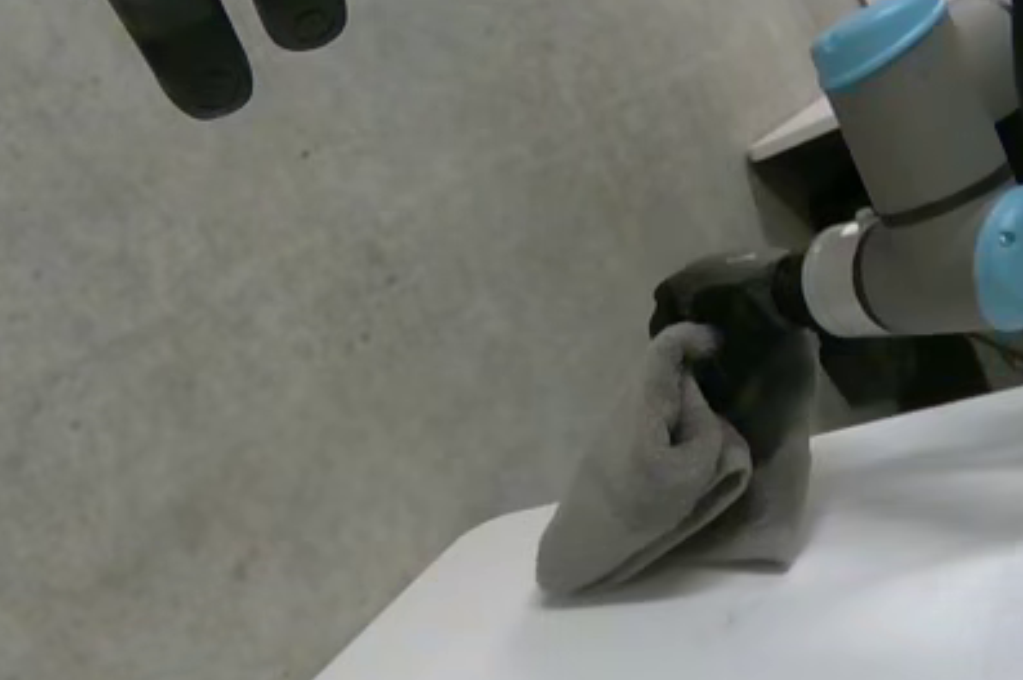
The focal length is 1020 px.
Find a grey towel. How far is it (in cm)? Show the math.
Location: (668, 488)
Edge pixels: (586, 457), (808, 470)
Span in pixels = sqrt((808 - 586)**2 + (470 - 457)**2) = 222 px
Physical span ~ 14.1 cm
Depth = focal length * physical span / span in pixels = 1020 * 14.1 / 222 = 64.8 cm
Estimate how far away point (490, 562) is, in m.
0.857
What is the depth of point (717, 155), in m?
1.687
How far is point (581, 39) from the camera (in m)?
1.419
